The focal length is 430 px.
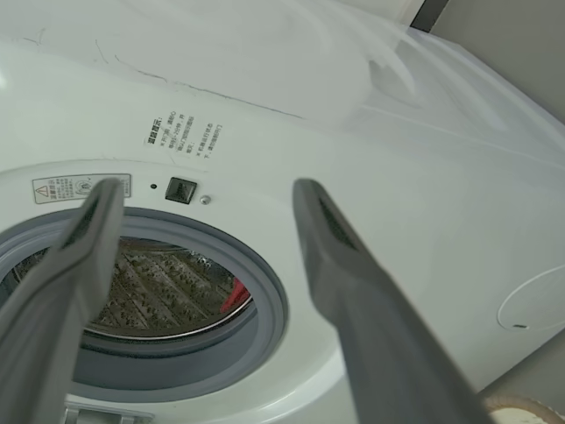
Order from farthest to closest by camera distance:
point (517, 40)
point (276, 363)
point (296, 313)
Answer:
point (517, 40), point (276, 363), point (296, 313)

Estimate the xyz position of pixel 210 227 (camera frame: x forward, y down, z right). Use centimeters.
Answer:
(38.3, 1.3, -6.4)

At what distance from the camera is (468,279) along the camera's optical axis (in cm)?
45.1

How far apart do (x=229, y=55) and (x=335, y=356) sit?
14.81 inches

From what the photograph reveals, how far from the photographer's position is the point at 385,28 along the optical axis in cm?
73.6

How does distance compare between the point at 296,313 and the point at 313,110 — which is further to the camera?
the point at 296,313

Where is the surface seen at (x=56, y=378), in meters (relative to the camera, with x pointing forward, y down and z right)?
(0.066, 0.027, -0.036)

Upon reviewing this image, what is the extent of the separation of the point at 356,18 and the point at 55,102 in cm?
60.1

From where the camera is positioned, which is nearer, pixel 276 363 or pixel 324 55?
pixel 324 55

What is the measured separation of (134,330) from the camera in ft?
2.140

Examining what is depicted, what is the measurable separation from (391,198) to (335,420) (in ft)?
1.292

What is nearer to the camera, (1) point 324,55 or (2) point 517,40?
(1) point 324,55

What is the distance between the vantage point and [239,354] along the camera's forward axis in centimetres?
54.6

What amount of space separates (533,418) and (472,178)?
0.222 metres

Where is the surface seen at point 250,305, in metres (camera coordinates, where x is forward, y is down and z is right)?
(0.587, 0.122, -0.044)

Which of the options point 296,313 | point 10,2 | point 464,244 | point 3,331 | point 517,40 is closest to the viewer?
point 3,331

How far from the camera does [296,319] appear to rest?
0.494 metres

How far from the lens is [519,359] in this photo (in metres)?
0.579

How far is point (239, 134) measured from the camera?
0.299 meters

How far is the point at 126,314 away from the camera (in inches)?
28.51

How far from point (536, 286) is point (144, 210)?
1.271ft

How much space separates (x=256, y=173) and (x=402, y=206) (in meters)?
0.125

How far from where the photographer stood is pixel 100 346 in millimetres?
596
